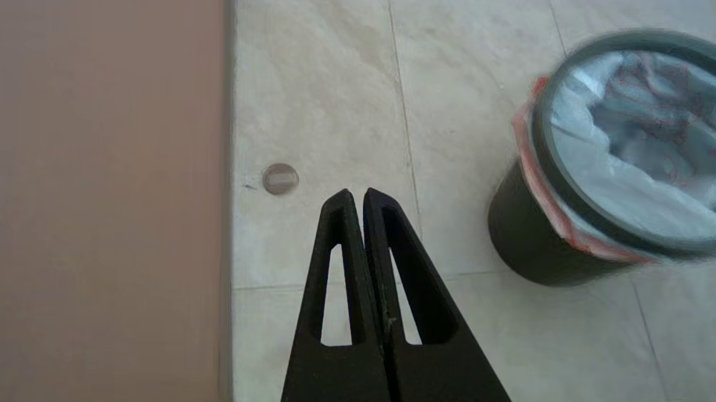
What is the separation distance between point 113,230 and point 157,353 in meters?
0.129

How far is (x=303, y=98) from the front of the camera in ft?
2.734

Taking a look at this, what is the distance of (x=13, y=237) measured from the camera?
0.780ft

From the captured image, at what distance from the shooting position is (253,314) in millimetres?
683

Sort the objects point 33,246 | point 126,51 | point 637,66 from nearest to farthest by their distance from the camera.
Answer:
point 33,246
point 126,51
point 637,66

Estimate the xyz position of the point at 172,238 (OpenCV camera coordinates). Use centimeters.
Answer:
(-19.9, 3.9, 48.1)

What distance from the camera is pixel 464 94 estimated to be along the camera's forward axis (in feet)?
2.786

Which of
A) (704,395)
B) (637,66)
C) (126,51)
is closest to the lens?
(126,51)

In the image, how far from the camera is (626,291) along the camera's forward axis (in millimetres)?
718

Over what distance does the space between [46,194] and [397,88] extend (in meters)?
0.663

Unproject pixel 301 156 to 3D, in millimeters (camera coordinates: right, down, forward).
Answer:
(-99, -76, 789)

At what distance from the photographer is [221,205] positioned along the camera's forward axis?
0.687 meters

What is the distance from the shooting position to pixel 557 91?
512 millimetres

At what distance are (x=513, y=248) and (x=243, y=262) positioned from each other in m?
0.402

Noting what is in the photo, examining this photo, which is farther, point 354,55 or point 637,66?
point 354,55

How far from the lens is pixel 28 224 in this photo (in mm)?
252

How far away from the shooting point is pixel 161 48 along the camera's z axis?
506mm

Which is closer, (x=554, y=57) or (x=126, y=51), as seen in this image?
(x=126, y=51)

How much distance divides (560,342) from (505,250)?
15.2cm

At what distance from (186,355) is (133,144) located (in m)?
0.230

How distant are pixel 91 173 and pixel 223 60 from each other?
0.534 m

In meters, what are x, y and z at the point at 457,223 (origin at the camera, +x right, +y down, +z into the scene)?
(0.156, 0.036, 0.751)

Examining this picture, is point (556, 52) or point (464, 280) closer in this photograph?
point (464, 280)
